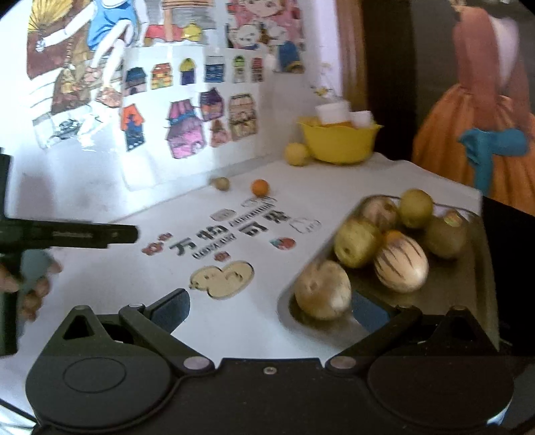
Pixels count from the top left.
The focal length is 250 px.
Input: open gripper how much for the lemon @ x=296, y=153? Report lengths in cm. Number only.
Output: 6.1
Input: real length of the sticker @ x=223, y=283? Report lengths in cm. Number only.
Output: 7.1
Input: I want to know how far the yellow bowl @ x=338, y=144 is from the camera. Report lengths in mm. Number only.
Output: 527
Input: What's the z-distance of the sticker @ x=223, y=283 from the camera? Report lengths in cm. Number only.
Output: 26.0
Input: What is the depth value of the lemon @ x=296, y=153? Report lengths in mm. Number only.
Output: 567
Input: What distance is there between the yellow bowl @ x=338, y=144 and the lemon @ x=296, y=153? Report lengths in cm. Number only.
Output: 10.2
